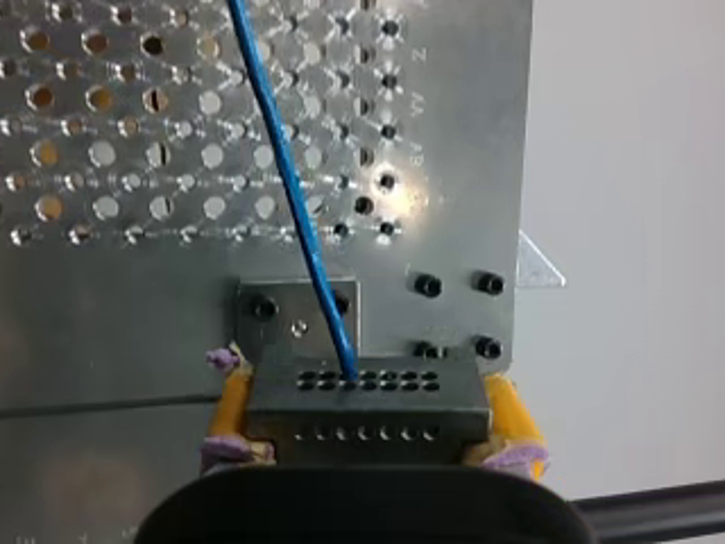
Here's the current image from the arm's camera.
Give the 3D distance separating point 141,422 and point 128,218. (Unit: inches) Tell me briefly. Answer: Approximately 3.3 inches.
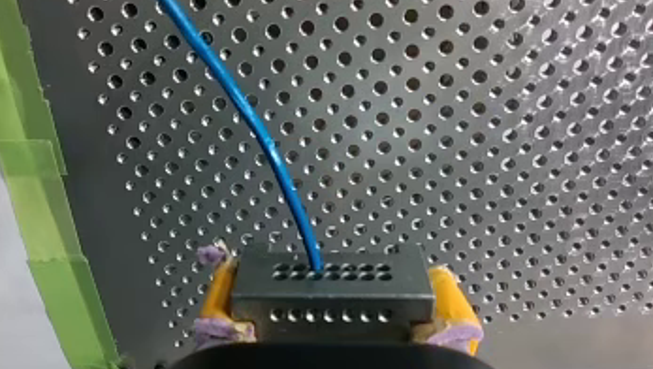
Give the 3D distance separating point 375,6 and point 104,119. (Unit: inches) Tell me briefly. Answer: Approximately 7.2 inches.
